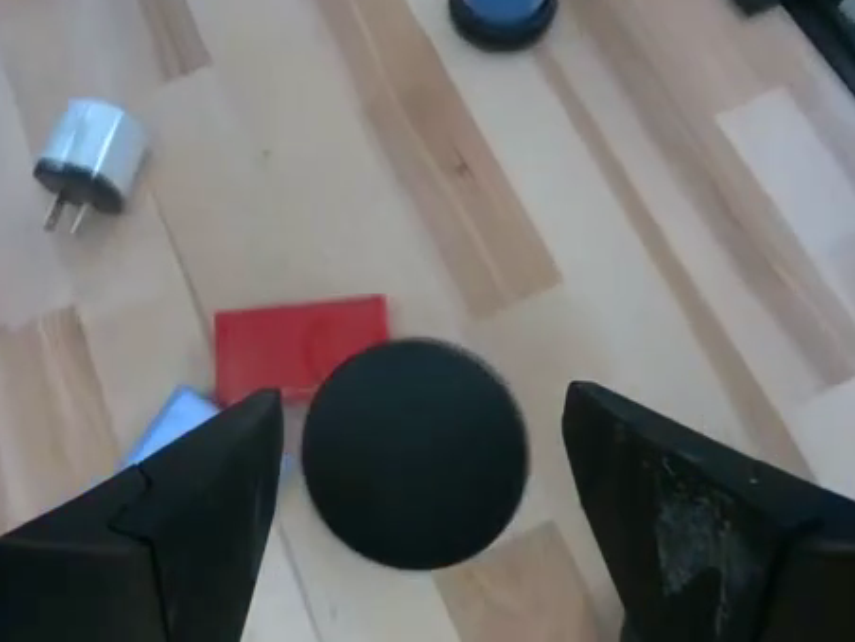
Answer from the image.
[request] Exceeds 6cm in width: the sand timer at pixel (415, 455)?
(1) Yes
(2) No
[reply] (2) No
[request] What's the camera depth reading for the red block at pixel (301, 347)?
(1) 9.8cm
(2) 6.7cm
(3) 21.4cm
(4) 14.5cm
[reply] (3) 21.4cm
